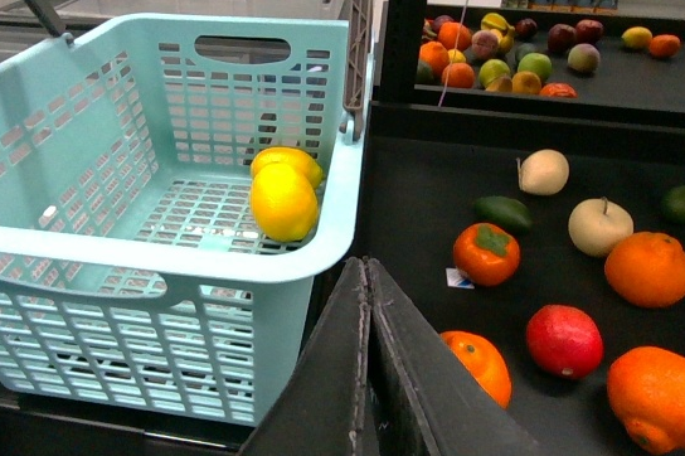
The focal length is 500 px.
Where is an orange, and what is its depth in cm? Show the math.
Pixel: (647, 267)
Edge pixels: (649, 232), (649, 306)
Apparent size = 306 - 232 = 74 px
Physical size ~ 9.3 cm
Depth = focal length * physical size / apparent size = 500 * 9.3 / 74 = 62.8 cm
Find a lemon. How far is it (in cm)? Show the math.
Pixel: (283, 204)
Edge pixels: (265, 165), (301, 238)
Apparent size = sqrt((301 - 265)**2 + (238 - 165)**2) = 81 px
Physical size ~ 8.1 cm
Depth = focal length * physical size / apparent size = 500 * 8.1 / 81 = 50.0 cm
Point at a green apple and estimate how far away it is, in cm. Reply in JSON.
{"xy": [496, 68], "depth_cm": 121.8}
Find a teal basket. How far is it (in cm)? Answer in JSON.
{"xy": [93, 255], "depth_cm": 21.6}
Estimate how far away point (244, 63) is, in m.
0.543
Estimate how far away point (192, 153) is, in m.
0.600
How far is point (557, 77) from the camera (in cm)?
132.2
